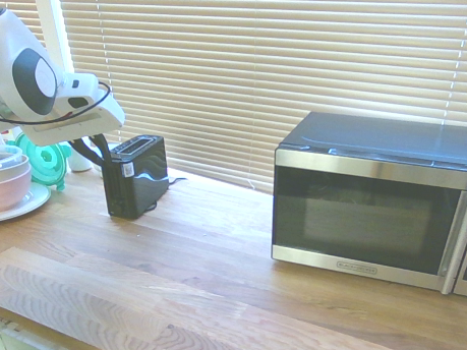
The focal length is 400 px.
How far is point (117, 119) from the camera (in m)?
0.77
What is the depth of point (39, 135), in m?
0.80
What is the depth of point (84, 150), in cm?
84.6
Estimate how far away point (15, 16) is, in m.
0.62
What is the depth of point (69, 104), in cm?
71.6
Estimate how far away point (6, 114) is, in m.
0.60
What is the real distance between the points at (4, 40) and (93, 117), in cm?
19.4
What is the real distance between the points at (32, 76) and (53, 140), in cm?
23.5
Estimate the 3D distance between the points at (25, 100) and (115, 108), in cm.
19.4
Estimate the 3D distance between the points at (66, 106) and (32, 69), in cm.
12.6
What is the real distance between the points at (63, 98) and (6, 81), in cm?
13.1
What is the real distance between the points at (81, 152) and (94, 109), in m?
0.14
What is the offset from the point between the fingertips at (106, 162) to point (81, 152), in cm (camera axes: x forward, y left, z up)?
-4.9, 3.4, 1.3
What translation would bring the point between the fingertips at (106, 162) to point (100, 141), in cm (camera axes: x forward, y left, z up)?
-6.9, -1.3, 2.9
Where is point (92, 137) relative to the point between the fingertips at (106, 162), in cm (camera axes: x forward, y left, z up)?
-8.0, -0.1, 3.5
